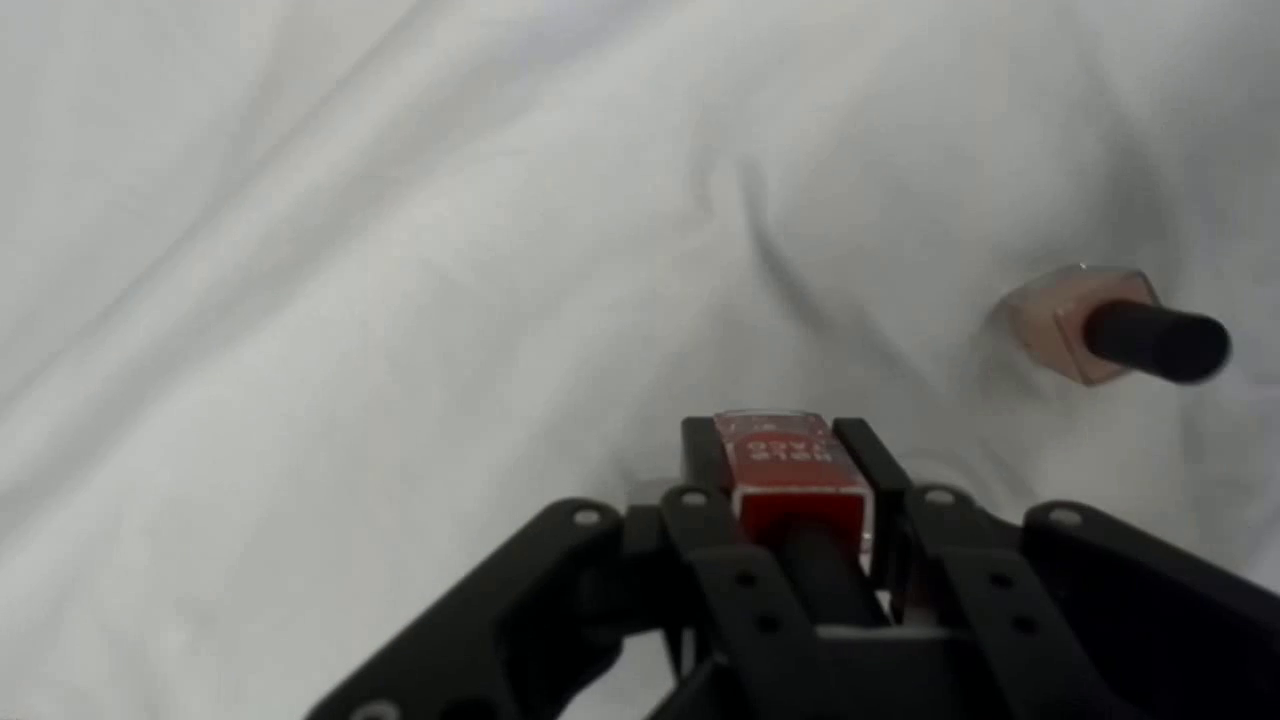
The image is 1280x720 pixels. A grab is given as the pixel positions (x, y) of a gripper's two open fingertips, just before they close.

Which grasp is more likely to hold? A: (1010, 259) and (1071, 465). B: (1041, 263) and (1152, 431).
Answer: B

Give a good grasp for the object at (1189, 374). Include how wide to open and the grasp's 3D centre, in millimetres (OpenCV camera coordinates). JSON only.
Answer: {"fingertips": [[1059, 259], [1180, 410]], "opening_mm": 54, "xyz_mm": [131, -8, 202]}

